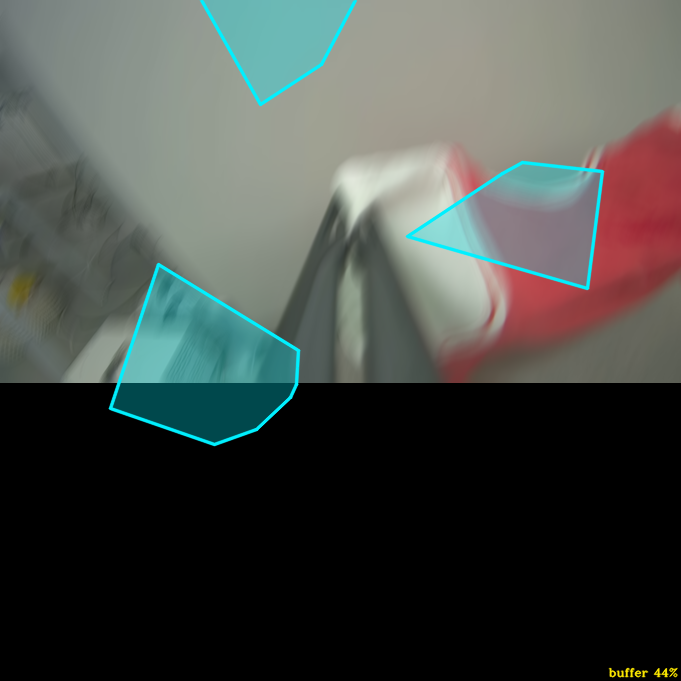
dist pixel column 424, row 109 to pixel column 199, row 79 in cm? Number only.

29.1

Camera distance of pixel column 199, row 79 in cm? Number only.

30.2

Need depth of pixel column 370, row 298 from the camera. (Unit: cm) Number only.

6.6

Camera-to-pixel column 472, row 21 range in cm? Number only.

31.3

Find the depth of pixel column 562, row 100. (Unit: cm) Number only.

38.8

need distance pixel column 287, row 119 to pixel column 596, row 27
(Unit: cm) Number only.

44.4

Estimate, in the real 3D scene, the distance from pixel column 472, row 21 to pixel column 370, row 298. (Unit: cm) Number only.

37.1

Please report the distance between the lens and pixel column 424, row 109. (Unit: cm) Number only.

36.3

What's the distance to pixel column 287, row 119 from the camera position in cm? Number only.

34.2

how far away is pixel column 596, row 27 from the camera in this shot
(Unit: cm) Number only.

33.8

